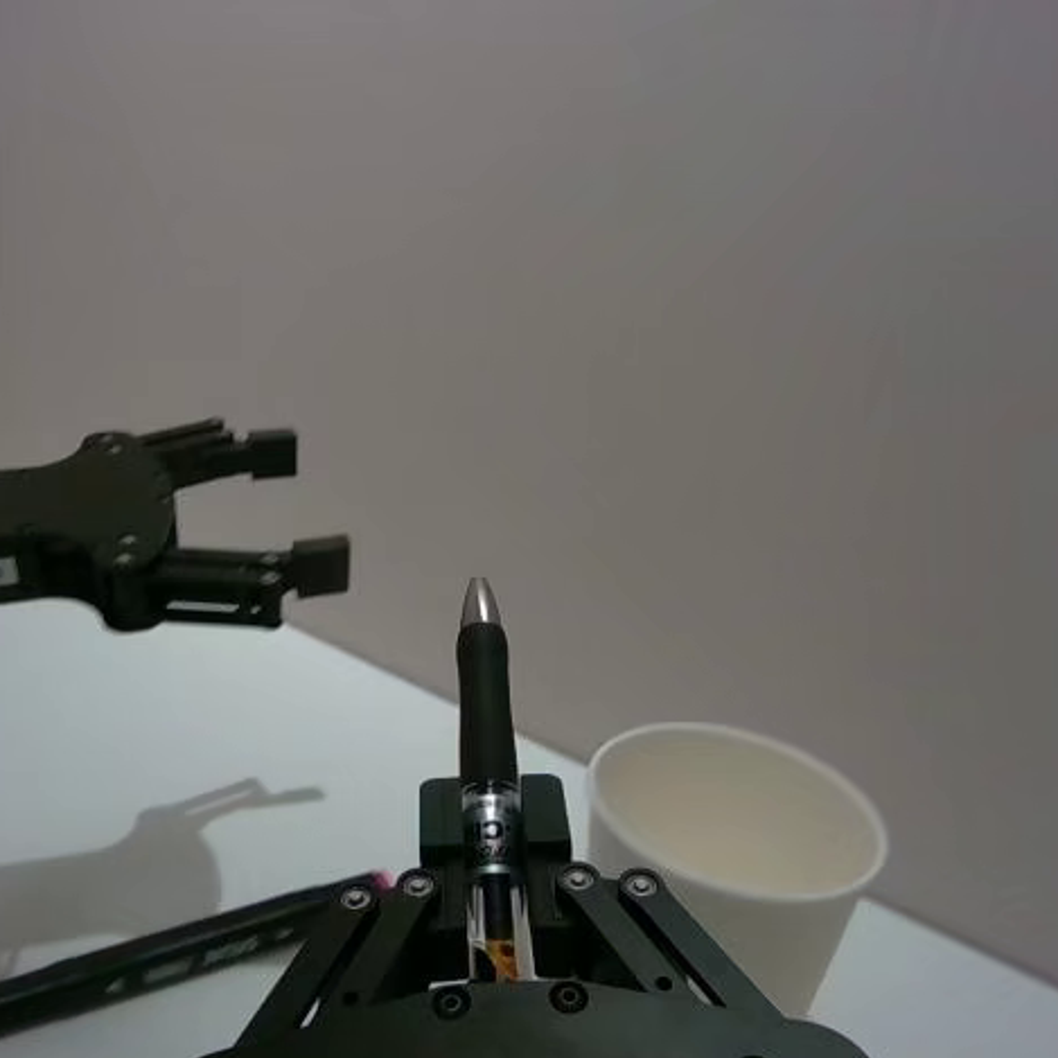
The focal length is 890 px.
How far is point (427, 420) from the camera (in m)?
0.509
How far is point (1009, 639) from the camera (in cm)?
34.9
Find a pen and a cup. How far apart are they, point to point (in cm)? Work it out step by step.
Pen: pixel (120, 971), depth ≈ 30.9 cm
Cup: pixel (756, 833), depth ≈ 30.5 cm
Gap across the image ≈ 22.7 cm
Depth gap = 30.9 - 30.5 = 0.4 cm
Total distance = sqrt(gap across the image^2 + depth gap^2) = sqrt(22.7^2 + 0.4^2) = 22.7 cm
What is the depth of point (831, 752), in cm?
40.6
